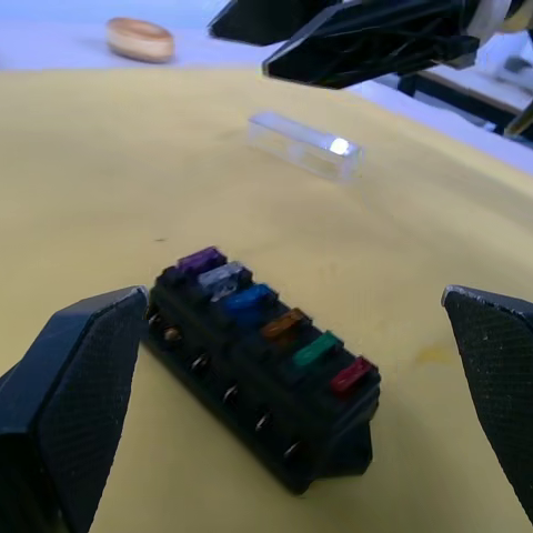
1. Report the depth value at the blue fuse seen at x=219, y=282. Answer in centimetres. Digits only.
18.8
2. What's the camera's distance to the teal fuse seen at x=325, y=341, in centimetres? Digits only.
16.7
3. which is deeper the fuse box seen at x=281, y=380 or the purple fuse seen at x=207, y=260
purple fuse
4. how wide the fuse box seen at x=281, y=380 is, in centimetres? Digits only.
5.2
